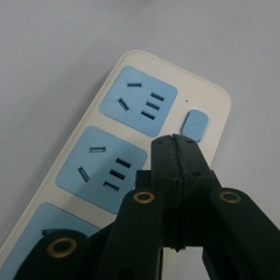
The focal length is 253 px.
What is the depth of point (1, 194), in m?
0.138
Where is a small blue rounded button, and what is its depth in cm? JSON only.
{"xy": [195, 125], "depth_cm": 13.6}
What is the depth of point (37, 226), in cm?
11.0
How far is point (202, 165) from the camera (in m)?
0.085
